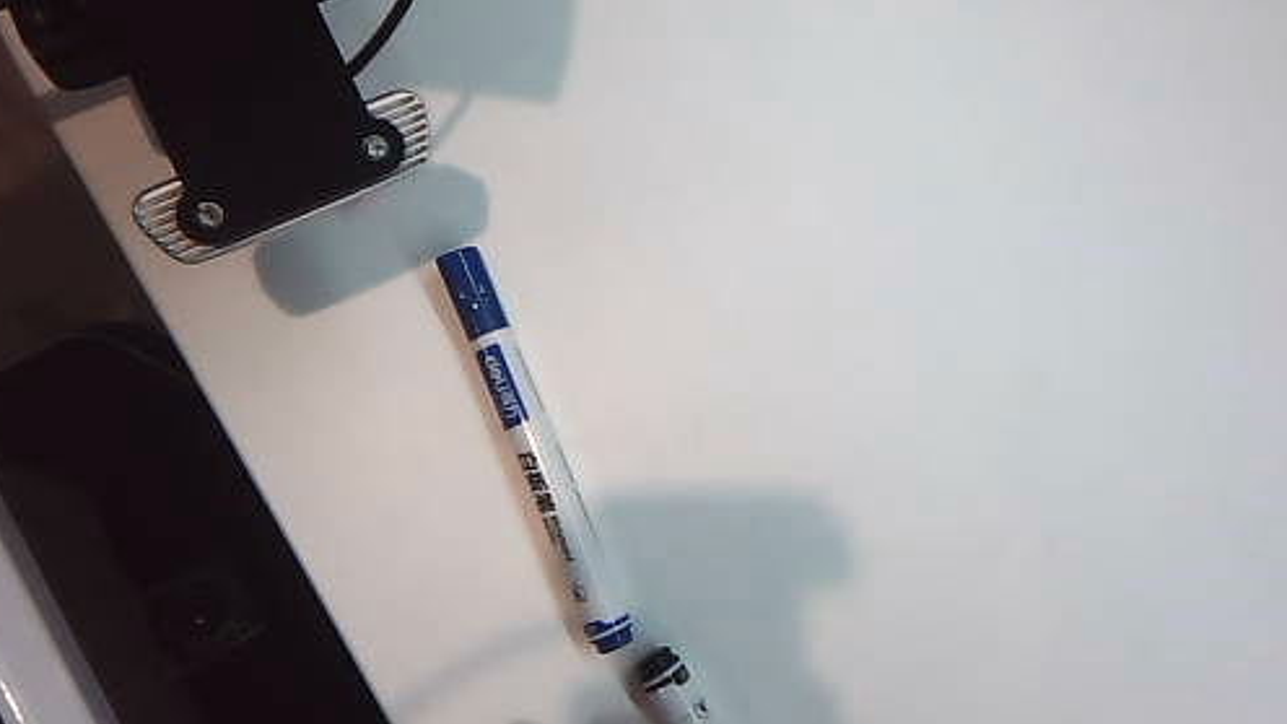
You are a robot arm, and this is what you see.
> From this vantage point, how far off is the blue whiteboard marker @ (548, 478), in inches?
15.5 inches.
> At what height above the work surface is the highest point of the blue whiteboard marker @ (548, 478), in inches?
Its top is 0.6 inches up.
